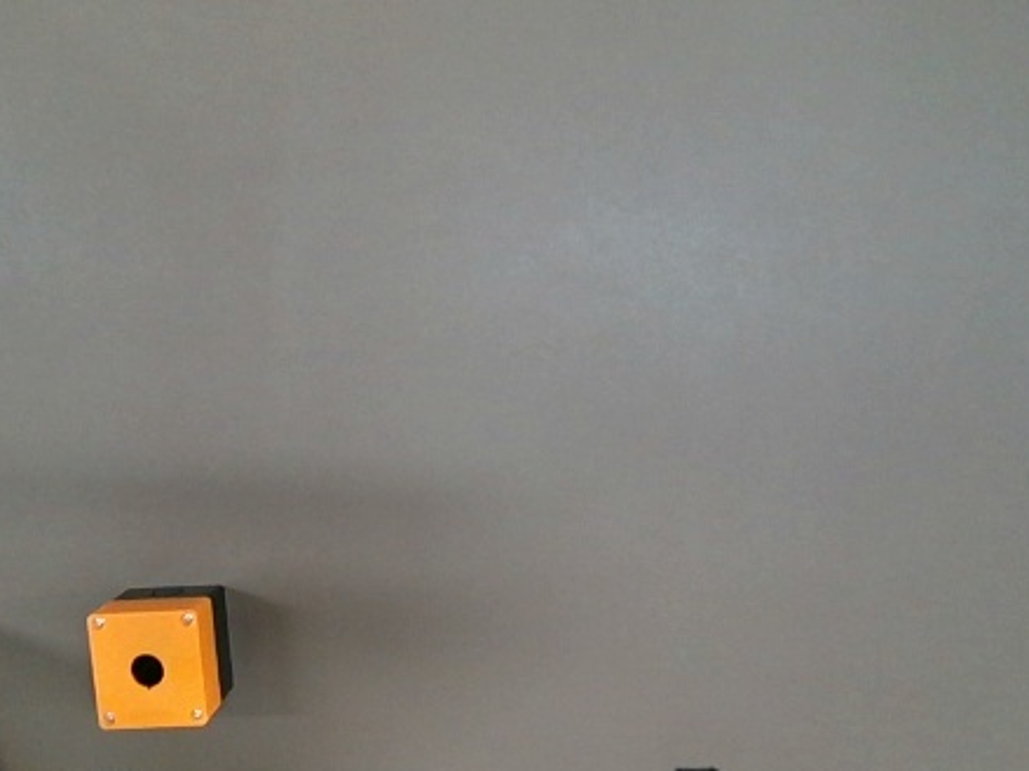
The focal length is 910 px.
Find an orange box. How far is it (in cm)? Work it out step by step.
Pixel: (162, 666)
Edge pixels: (154, 588), (164, 728)
Apparent size = sqrt((164 - 154)**2 + (728 - 588)**2) = 140 px
Real size ~ 9.2 cm
Distance = focal length * real size / apparent size = 910 * 9.2 / 140 = 59.8 cm
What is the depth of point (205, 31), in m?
0.589
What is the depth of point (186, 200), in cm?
60.4
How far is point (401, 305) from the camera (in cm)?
60.9
